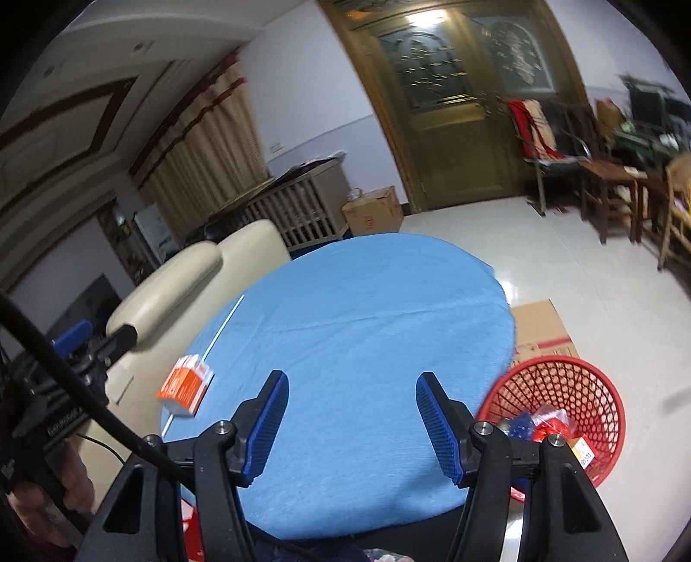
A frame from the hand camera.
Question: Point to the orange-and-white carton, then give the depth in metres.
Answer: column 184, row 384, 0.49 m

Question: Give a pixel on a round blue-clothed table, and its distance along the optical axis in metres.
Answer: column 367, row 311, 0.57 m

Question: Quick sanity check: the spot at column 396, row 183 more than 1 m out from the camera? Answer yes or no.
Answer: yes

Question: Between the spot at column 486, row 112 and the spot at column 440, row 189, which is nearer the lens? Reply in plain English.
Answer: The spot at column 486, row 112 is closest.

